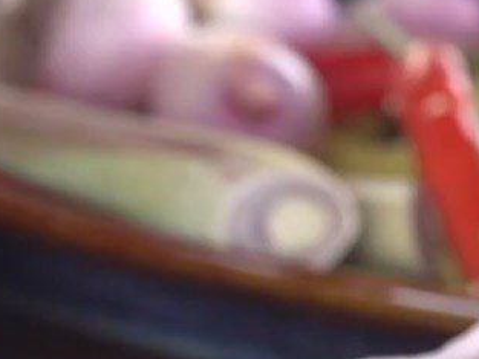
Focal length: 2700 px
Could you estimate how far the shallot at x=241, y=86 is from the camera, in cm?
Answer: 52.3 cm
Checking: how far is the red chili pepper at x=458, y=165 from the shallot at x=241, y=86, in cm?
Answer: 4.7 cm
